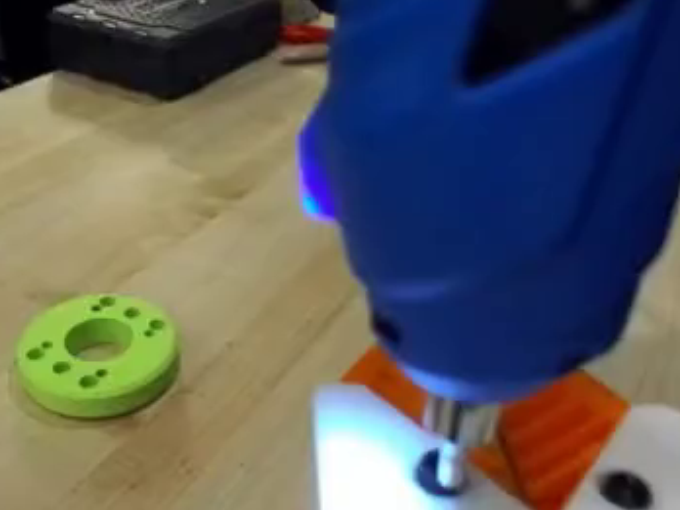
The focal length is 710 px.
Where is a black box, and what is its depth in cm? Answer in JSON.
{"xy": [159, 42], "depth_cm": 70.1}
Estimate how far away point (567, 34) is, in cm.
9.3
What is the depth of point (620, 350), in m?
0.455
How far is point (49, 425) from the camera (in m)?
0.379
